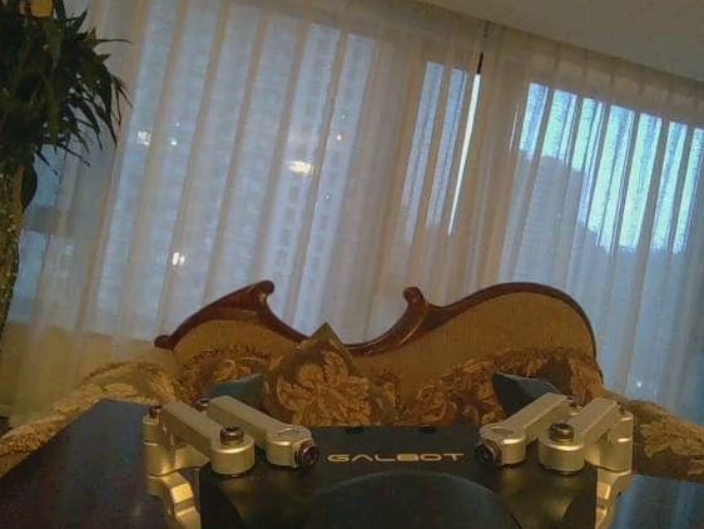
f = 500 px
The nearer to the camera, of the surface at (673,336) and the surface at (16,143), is the surface at (16,143).
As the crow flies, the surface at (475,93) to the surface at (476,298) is 1.2 m.
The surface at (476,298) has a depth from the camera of 1.9 m.
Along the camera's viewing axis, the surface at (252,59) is 2.4 m out.
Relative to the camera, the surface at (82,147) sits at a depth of 2.2 m.
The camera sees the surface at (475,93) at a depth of 2.6 m.
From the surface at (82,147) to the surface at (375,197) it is 1.4 m.
